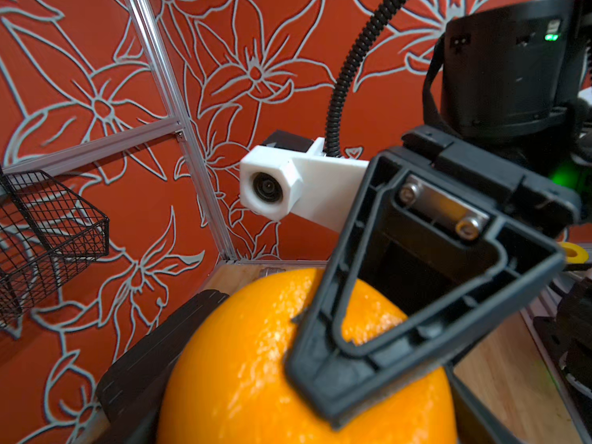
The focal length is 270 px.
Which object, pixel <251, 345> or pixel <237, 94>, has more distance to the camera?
pixel <237, 94>
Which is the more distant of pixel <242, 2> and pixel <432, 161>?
pixel <242, 2>
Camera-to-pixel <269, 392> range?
6 cm
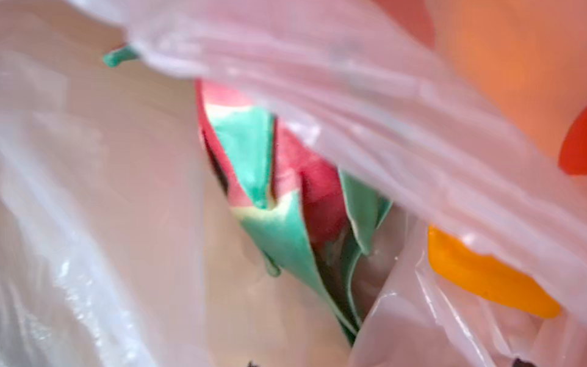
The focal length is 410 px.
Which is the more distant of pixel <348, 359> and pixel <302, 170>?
pixel <348, 359>
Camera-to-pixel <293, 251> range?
16 cm
